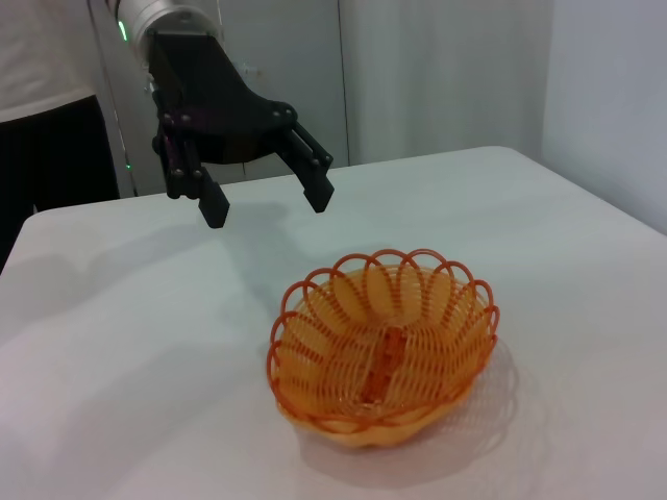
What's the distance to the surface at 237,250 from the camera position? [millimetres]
about 596 mm

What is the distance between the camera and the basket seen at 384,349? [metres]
about 0.429 m

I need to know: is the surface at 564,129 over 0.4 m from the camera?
yes

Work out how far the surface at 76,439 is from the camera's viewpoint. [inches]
about 15.1 in

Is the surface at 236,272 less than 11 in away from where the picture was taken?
no

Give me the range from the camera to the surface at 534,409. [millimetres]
about 390 mm

